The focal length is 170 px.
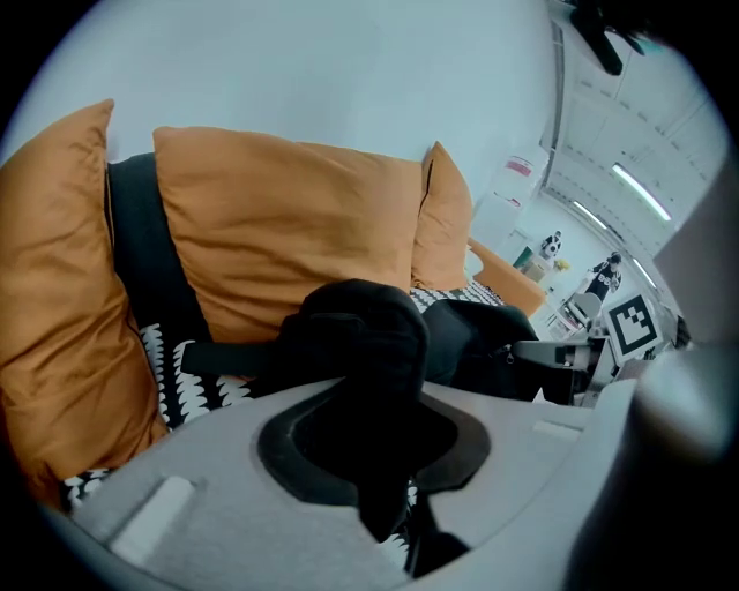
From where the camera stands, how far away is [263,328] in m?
0.221

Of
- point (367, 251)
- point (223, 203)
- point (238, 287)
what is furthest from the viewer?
point (367, 251)

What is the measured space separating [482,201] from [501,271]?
67.0 cm

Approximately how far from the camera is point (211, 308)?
7.13 inches

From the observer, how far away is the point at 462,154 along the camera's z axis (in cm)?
62.8

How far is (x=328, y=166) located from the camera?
7.92 inches

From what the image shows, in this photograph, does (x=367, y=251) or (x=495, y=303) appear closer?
(x=367, y=251)

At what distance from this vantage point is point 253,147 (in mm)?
144

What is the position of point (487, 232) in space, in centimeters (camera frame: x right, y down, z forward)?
(86.4, -43.7, 109.5)

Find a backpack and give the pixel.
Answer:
[364, 339]

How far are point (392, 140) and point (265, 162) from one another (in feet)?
1.407

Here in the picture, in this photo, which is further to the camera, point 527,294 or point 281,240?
point 527,294

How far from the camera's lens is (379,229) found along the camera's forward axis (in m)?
0.301

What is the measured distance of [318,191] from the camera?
0.670 ft

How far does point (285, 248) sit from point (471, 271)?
2.736 ft

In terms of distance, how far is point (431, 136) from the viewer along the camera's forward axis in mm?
471

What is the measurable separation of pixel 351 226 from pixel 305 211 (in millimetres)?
76

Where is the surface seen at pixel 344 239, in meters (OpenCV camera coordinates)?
(-0.039, -0.082, 0.260)
